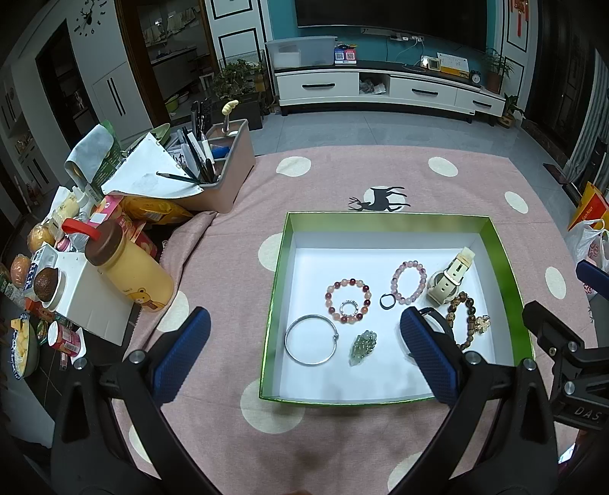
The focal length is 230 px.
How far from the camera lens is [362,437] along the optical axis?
175 millimetres

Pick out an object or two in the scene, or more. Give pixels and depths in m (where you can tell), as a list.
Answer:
- red bead bracelet [348, 301]
- TV cabinet [380, 89]: 1.456 m
- yellow bottle [129, 270]: 0.229 m
- green stone charm [362, 347]: 0.227 m
- green-rimmed box [510, 289]
- cream watch [447, 281]: 0.221 m

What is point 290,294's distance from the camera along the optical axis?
0.936ft

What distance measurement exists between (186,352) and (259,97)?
5.915 ft

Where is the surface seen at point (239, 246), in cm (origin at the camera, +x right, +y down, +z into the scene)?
(-9.9, 0.7, 34.6)

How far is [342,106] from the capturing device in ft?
5.182

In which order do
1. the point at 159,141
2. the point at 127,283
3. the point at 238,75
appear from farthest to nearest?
the point at 238,75 → the point at 159,141 → the point at 127,283

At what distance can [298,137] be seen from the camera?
140.9cm

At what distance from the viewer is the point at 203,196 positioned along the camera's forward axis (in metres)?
0.352

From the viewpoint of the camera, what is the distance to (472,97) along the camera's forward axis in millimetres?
1290

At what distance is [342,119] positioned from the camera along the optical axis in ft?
4.987

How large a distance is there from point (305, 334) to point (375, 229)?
153 mm

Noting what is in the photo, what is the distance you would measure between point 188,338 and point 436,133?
1826 millimetres

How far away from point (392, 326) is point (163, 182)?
0.377m

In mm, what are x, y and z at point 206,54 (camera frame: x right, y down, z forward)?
(-1472, -2809, 2427)

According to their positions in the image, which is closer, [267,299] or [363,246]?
[267,299]

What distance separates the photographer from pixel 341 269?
30.3 cm

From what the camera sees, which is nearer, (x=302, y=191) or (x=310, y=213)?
(x=310, y=213)
